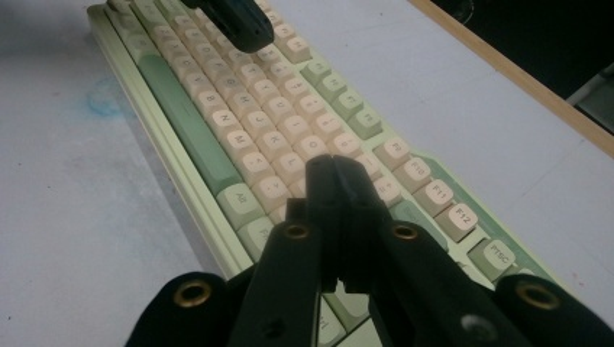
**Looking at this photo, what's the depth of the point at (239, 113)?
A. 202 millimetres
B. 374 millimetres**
A

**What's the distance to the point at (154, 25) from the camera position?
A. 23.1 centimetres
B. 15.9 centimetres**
A

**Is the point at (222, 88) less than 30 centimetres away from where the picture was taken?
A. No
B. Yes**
B

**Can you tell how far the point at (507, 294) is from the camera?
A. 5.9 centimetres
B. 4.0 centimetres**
A

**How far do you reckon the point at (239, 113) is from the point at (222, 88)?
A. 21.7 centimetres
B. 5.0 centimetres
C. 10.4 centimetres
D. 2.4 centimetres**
D

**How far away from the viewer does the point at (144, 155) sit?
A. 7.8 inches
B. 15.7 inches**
A

